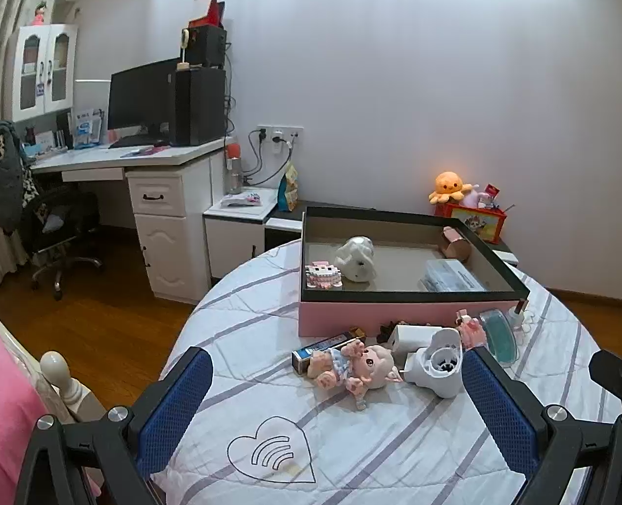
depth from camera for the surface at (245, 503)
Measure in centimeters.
15.2 cm, roughly.
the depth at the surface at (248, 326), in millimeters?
Somewhere near 315 mm.
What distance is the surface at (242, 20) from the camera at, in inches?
Maybe 47.0 in.
